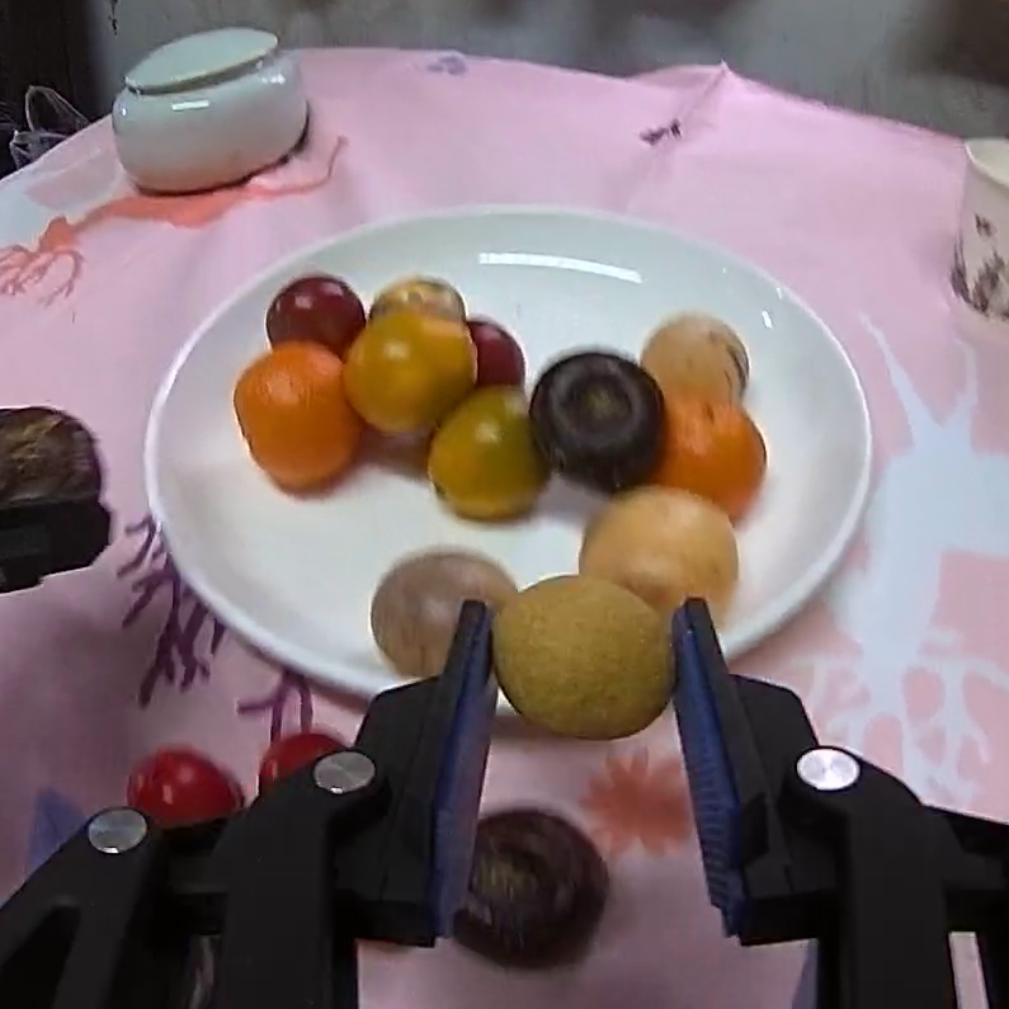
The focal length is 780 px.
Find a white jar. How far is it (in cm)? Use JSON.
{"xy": [207, 109], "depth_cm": 40.8}
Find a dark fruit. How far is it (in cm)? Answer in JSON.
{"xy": [595, 408], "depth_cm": 22.3}
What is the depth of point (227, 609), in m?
0.19
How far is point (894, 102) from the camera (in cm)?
89.7
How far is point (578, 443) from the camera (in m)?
0.22
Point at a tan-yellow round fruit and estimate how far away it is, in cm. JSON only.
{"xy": [581, 654], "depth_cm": 10.8}
